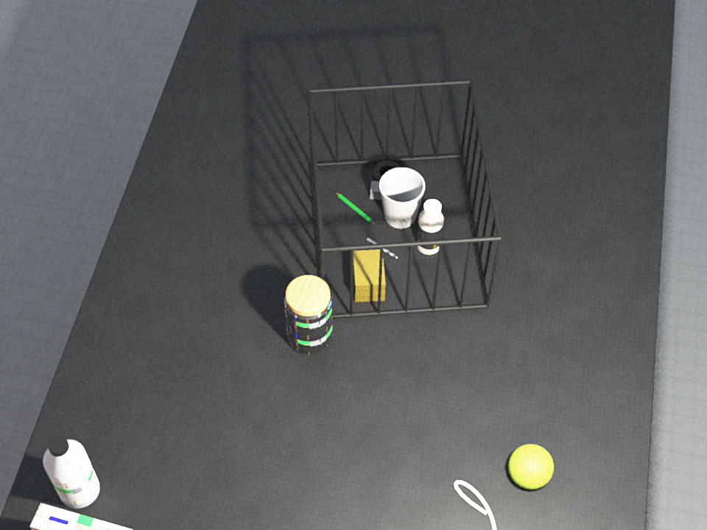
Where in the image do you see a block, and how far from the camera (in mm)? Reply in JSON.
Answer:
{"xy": [367, 275], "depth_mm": 2037}

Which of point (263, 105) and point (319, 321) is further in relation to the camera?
point (263, 105)

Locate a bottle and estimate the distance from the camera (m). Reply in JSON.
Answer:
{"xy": [430, 226], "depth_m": 2.057}

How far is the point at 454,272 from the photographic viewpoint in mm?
2106

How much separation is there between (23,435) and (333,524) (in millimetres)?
1082

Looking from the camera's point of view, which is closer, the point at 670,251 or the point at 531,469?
the point at 531,469

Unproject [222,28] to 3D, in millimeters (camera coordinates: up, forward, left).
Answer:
(499, 2445, 277)

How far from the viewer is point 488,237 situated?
1.882m

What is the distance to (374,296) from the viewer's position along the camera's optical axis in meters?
2.058

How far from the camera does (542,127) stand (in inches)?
90.48

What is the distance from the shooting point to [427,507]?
185.6 cm

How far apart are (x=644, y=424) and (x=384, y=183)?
62.4cm

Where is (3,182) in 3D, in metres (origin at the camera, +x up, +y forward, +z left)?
(0.218, 3.048, 0.920)

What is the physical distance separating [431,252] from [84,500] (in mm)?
750

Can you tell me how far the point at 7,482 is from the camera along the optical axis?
2.581 meters

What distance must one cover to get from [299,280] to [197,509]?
0.405 meters

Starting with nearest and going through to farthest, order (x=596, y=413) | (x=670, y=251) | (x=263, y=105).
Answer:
(x=596, y=413), (x=263, y=105), (x=670, y=251)

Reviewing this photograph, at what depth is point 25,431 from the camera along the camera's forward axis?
265.0 centimetres

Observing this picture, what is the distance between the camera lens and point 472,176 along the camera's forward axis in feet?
7.032
